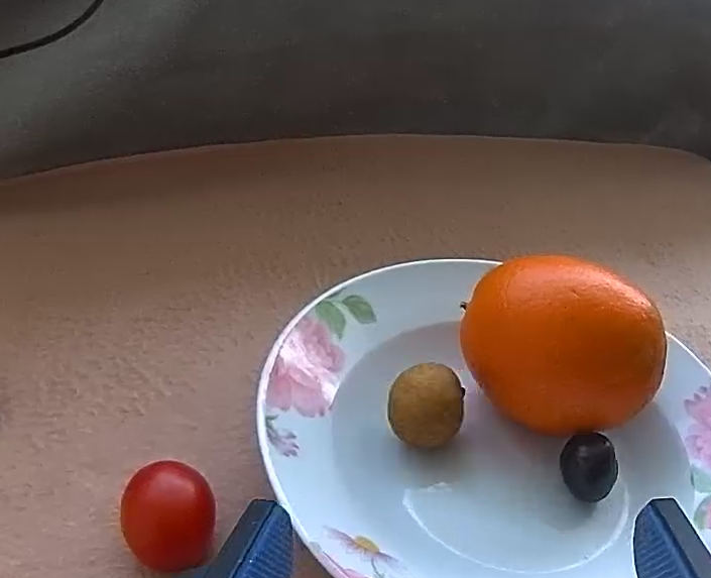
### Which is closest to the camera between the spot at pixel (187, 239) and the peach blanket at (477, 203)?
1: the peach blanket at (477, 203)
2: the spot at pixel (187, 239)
2

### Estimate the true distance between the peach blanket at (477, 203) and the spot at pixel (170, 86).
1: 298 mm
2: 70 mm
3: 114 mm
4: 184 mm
4

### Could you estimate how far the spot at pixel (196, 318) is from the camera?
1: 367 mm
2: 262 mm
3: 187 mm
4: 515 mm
2

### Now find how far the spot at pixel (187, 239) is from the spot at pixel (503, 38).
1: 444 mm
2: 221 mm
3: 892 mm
2

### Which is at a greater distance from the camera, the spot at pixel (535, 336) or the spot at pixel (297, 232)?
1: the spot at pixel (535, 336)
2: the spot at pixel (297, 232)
2

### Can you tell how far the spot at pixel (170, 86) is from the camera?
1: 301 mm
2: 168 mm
1

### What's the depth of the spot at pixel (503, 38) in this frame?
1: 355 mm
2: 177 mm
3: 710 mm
1

